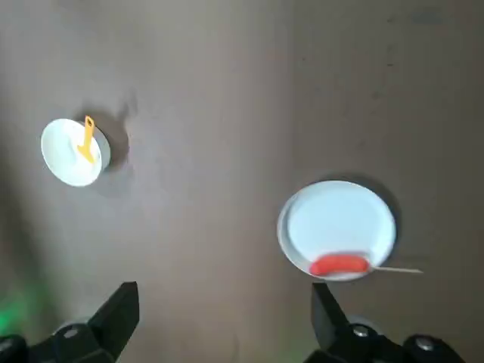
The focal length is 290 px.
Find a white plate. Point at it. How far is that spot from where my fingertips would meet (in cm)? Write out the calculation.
Where the fingertips would meet: at (226, 285), depth ≈ 15.6 cm
White plate: at (333, 215), depth ≈ 48.7 cm
Ahead = object depth - fingertip depth = 48.7 - 15.6 = 33.1 cm
Right of the fingertips ≈ 16.0 cm
Down from the fingertips ≈ 0.1 cm
Total distance = √(ahead² + right² + down²) = √(33.1² + 16.0² + 0.1²) = 36.8 cm
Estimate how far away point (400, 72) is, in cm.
40.7
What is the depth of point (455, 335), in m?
0.514
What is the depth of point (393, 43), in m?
0.398
